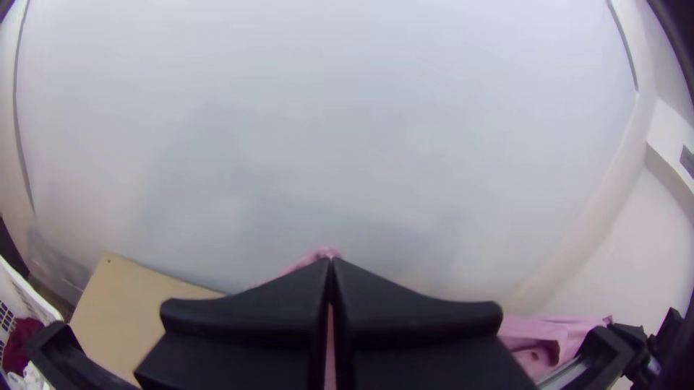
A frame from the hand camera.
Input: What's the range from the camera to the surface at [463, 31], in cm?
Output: 25.5 centimeters
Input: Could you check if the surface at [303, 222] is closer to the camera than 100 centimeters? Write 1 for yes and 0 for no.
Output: 1
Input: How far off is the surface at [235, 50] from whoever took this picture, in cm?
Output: 26.5 centimeters
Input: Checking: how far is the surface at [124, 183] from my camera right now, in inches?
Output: 13.9 inches
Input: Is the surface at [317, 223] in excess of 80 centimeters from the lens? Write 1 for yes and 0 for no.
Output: 0
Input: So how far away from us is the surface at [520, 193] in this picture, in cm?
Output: 43.8 centimeters
